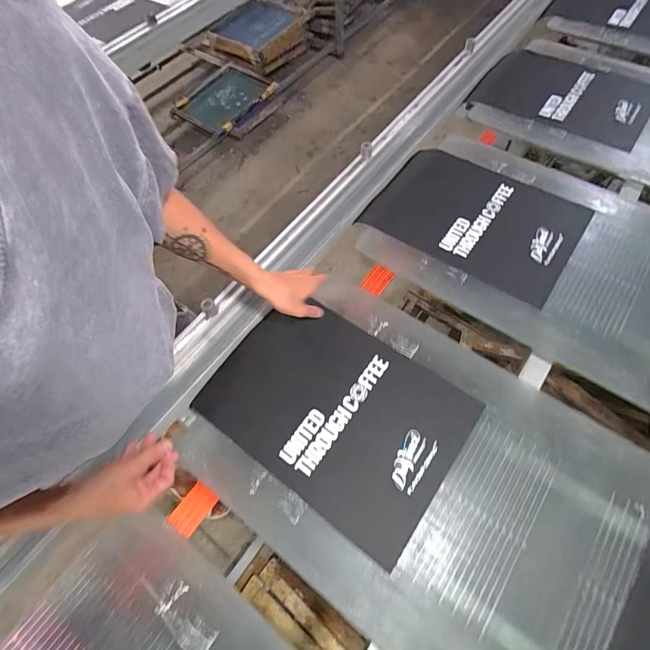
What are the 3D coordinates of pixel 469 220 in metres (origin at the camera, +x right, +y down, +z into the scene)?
(0.313, -0.228, 0.807)

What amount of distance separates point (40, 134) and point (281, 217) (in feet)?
5.508

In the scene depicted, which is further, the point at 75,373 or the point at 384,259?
the point at 384,259

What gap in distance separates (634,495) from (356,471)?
408mm

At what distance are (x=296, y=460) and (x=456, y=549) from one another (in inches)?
10.32

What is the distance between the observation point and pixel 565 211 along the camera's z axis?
80.9cm

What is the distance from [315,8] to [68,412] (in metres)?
2.782

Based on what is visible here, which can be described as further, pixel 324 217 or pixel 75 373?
pixel 324 217

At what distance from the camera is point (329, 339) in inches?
27.59

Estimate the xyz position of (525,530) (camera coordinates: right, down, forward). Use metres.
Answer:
(0.288, 0.295, 0.534)

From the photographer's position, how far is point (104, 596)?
529mm

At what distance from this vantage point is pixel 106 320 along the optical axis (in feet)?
0.992

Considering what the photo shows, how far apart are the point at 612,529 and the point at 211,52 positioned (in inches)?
107.59

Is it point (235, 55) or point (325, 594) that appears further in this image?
point (235, 55)

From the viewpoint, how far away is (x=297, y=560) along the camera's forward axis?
531 millimetres

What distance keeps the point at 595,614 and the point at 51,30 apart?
78.8cm

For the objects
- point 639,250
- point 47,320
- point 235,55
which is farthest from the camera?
point 235,55

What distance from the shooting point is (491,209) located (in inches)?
32.24

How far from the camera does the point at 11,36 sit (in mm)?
186

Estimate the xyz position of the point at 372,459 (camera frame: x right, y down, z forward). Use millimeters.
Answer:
(76, 213, 592)

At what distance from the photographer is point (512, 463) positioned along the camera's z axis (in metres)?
0.579

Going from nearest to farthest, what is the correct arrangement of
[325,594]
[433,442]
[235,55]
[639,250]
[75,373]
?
[75,373] → [325,594] → [433,442] → [639,250] → [235,55]

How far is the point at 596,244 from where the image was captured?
781 millimetres
